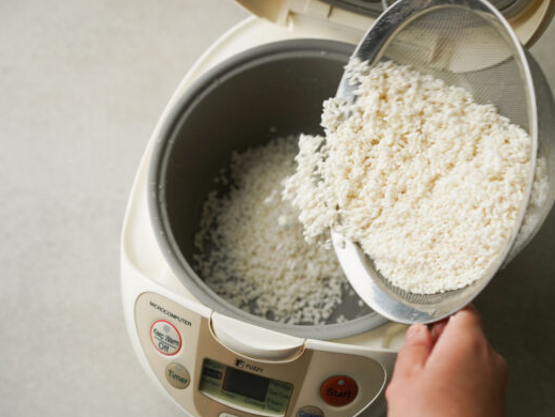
Question: Let me know the length of the digital display screen at (244,389). Give it in centimetres. No need to be exact. Don't use digits.
Answer: seven centimetres

Question: how wide would u say the inner pot rim at (164,158) is
Give it in centimetres. No need to be exact. Don't use digits.
Answer: twenty centimetres

Question: Say the depth of the inner pot rim at (164,158). Give it in centimetres. No need to be exact. Don't use digits.
Answer: fifty-seven centimetres

Question: how far is the inner pot rim at (164,158) from the digital display screen at (244,389) in real life
Give it in centimetres. No need to be exact. Don't use digits.
Answer: nineteen centimetres

